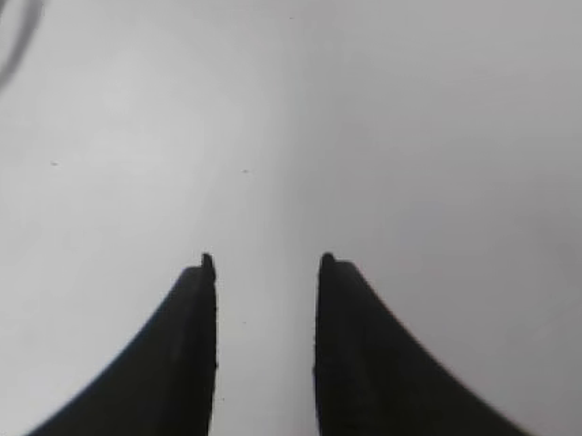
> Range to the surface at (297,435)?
0.331 m
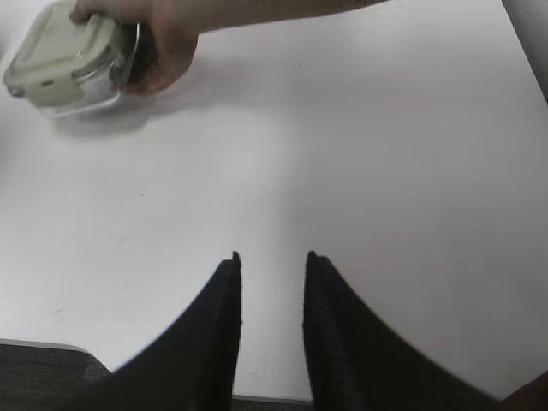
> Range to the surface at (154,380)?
0.065 m
